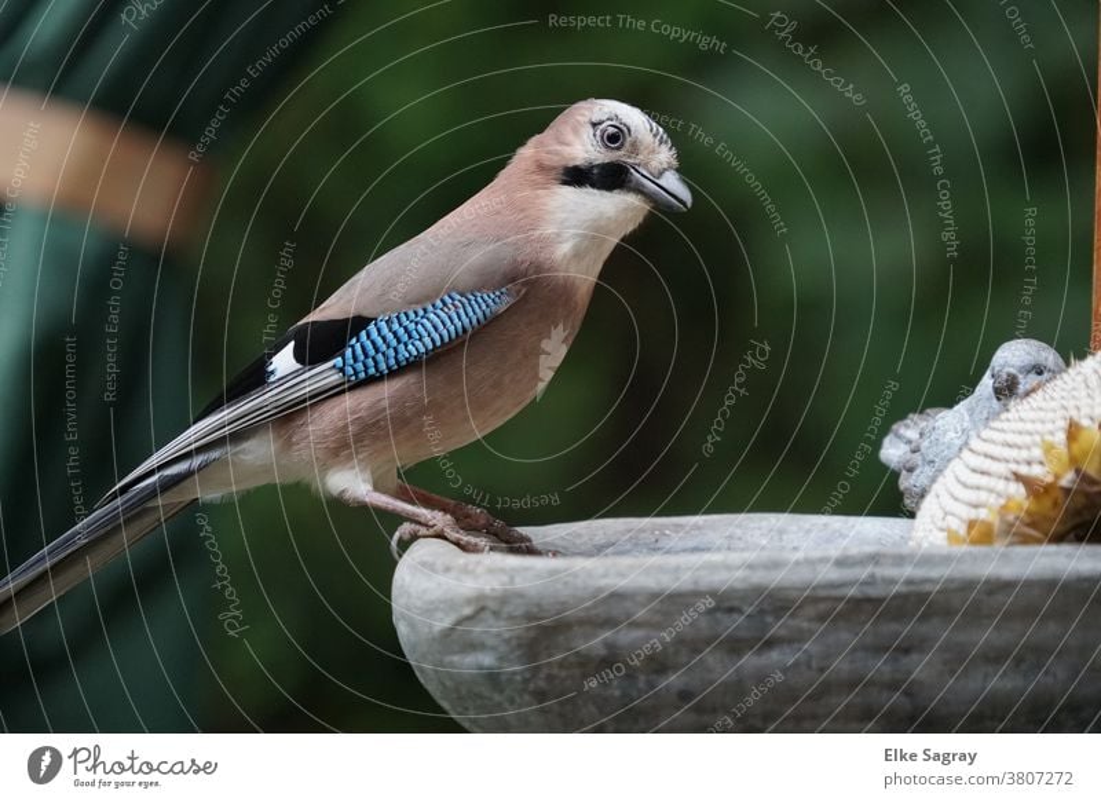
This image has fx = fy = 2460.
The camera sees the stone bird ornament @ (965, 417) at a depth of 97.4 cm.
